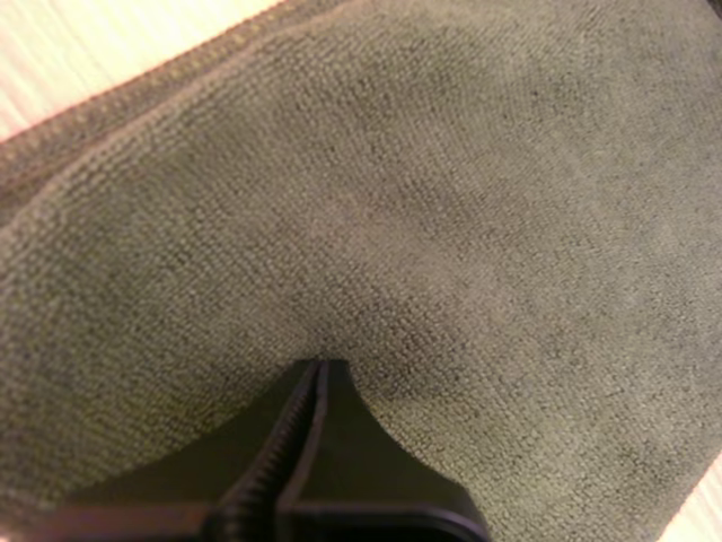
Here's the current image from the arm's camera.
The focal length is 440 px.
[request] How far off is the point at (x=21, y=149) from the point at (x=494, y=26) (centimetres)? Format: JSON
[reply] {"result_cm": 15.1}
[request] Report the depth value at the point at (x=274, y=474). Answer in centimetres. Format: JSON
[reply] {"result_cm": 7.9}
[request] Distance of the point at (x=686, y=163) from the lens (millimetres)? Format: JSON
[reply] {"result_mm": 184}
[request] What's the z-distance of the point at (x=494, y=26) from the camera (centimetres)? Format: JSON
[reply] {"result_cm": 15.3}
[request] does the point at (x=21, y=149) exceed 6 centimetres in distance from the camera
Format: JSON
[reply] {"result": true}
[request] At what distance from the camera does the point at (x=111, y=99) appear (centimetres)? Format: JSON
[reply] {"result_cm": 12.1}
